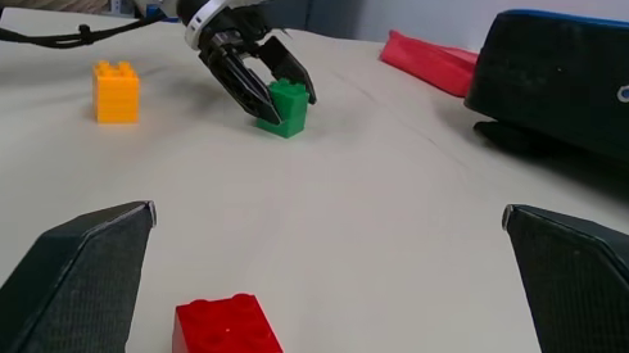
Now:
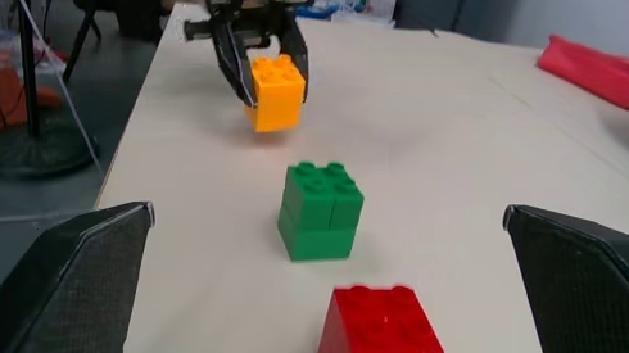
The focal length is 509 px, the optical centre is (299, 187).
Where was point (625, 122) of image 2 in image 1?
[453, 108]
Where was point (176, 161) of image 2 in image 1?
[10, 187]
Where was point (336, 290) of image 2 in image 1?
[178, 308]
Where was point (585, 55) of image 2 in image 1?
[418, 49]
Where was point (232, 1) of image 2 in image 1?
moved
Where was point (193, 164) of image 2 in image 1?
[29, 189]
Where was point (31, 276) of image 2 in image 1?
on the gripper
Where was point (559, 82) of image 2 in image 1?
[398, 74]
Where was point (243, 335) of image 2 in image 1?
out of view
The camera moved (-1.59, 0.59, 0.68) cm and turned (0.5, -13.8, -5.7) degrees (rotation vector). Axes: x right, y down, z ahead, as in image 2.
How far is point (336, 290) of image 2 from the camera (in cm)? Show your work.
In image 1: (178, 308)
Lens distortion: small
With the camera's turn undone = (178, 308) rotated by (-0.5, 13.8, 5.7) degrees = (291, 303)
Disparity in x = 291 - 336 = -45 px
Pixels from centre = 291 - 299 = -8 px
Depth = (focal length × move right - pixels from centre × move ahead) / disparity = (509 × (-1.59) - (-8) × 0.68) / (-45) = (-809.31 - (-5.44)) / (-45) = -803.87 / (-45) = 17.9 cm
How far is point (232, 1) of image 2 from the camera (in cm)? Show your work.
In image 1: it moved, so can't triangulate
Estimated depth ≈ 33.2 cm
